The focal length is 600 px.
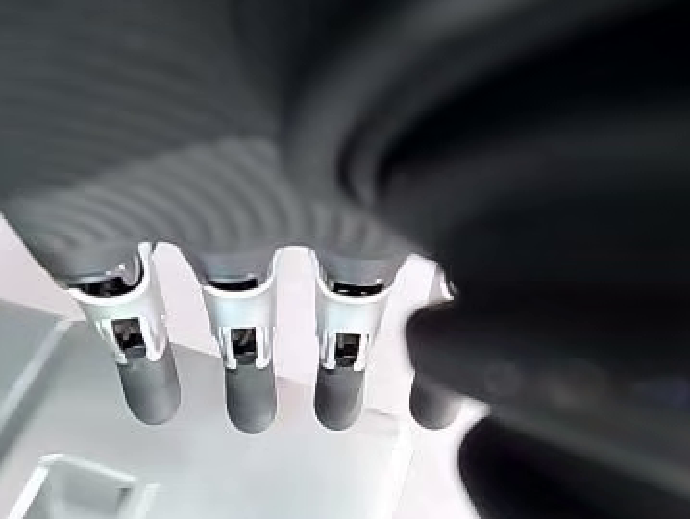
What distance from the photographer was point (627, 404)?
0.201ft

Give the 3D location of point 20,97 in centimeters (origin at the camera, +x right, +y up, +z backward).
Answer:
(-3.8, 1.8, -7.5)

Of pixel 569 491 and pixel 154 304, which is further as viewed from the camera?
pixel 154 304

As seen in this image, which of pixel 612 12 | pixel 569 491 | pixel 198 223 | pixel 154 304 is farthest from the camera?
pixel 154 304

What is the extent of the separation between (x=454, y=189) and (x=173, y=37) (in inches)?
1.29

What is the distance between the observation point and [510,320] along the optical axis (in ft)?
0.224

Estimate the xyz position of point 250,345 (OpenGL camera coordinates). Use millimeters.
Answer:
(-28, -26, -180)

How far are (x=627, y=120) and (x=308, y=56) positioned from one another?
0.102ft

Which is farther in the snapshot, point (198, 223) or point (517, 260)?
point (198, 223)

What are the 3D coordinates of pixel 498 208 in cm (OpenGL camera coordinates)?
(1.6, 0.5, -6.4)

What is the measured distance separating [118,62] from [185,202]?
0.023m

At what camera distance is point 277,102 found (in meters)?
0.072

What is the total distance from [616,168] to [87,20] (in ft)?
0.175

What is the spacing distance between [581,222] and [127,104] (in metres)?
0.052

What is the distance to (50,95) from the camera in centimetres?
7.4

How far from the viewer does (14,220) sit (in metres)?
0.097

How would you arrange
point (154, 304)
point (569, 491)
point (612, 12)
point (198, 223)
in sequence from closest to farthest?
1. point (612, 12)
2. point (569, 491)
3. point (198, 223)
4. point (154, 304)

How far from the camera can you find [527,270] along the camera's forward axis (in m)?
0.065

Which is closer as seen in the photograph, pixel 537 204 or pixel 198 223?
pixel 537 204

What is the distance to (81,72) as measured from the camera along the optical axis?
7.1 cm

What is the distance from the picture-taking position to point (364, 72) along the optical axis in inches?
2.52

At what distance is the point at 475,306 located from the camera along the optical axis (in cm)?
7.2
